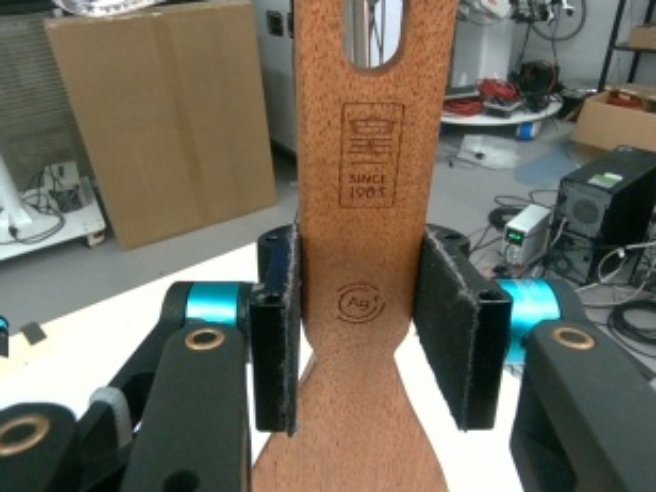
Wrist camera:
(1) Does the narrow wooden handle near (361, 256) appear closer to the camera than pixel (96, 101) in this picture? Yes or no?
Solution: Yes
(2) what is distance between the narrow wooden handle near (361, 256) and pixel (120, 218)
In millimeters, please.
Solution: 2056 millimeters
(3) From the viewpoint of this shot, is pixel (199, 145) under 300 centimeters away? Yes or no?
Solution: Yes
